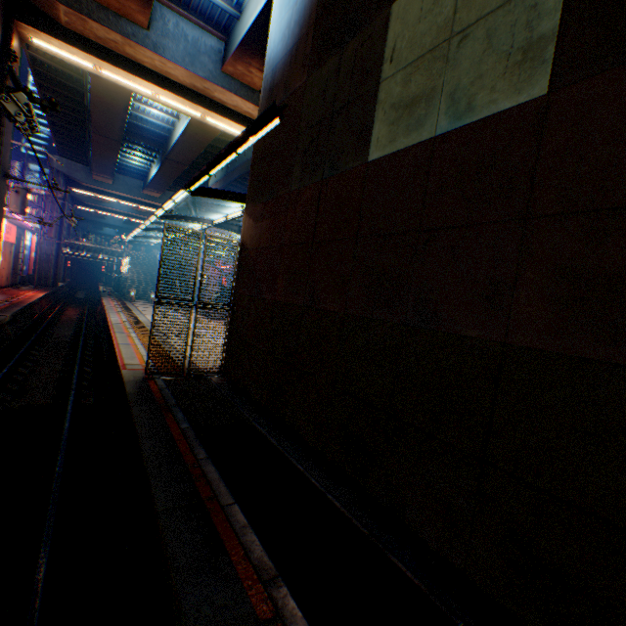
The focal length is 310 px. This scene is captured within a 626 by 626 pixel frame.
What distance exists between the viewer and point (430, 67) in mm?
5141

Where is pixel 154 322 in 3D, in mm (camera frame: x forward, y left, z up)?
(9836, 4995, -292)

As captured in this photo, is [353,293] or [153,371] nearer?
[353,293]

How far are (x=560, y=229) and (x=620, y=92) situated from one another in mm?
1394

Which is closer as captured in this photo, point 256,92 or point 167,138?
point 256,92

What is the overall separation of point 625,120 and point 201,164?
3613cm

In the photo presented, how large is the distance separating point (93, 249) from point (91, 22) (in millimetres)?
37513

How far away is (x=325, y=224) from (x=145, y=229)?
20920 millimetres

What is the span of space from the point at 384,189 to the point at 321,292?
97.9 inches

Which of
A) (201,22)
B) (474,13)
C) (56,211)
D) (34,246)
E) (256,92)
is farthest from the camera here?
(56,211)

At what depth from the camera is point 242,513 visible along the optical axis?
4539mm

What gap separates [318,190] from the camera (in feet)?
24.6

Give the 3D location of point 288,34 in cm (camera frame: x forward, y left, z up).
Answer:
(970, 77, 863)

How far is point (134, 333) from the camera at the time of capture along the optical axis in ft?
55.3

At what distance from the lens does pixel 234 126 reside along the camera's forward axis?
18.1m

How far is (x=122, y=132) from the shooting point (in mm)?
24453

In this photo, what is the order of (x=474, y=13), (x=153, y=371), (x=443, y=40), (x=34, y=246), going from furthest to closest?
(x=34, y=246) > (x=153, y=371) > (x=443, y=40) > (x=474, y=13)

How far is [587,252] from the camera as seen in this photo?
3268 mm

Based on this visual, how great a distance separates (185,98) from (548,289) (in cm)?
1908

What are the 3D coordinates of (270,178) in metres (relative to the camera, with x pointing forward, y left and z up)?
(9.73, 1.32, 4.18)

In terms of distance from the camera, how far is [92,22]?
12812 millimetres

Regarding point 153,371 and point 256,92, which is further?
point 256,92

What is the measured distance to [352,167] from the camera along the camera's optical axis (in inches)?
257
